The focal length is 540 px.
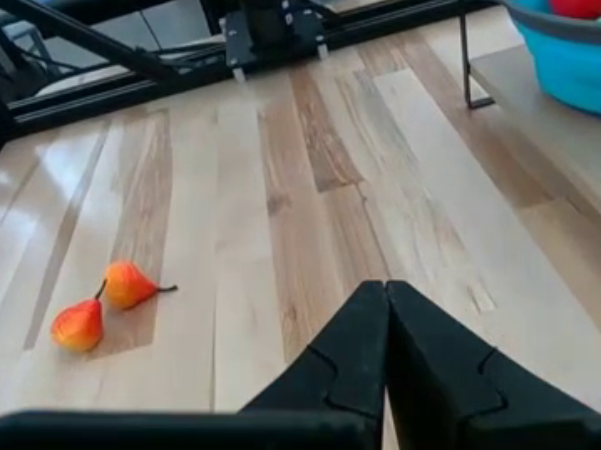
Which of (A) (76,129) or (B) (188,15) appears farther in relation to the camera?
(B) (188,15)

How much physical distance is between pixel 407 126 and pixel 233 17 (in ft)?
1.305

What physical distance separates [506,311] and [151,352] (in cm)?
22.6

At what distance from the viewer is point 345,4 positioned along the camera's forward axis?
2.604 ft

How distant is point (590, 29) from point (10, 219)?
52.2 cm

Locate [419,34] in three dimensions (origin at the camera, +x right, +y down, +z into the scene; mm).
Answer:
(146, -234, 653)

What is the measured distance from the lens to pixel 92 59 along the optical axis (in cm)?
79.0

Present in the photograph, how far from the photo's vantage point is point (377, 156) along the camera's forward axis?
0.474 metres

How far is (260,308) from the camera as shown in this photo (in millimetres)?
370

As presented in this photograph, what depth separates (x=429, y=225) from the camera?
0.389 metres

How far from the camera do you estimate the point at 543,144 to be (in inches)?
14.03

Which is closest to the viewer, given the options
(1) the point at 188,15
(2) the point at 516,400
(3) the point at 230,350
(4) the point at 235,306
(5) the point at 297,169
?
(2) the point at 516,400

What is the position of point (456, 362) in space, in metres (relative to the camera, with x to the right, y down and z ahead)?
(0.020, 0.018, 0.070)

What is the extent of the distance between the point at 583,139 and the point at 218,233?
278 millimetres

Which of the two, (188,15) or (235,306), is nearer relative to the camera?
(235,306)

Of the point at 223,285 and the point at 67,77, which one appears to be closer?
the point at 223,285

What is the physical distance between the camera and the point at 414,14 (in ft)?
2.185

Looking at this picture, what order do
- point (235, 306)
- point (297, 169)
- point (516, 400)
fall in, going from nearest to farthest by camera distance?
point (516, 400)
point (235, 306)
point (297, 169)

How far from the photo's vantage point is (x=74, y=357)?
37.9 centimetres

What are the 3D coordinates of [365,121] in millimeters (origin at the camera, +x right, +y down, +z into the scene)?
(64, -101, 525)

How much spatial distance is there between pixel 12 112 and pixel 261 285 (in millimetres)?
503

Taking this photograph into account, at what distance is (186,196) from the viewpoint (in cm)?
50.0

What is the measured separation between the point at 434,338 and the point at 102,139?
62.2cm
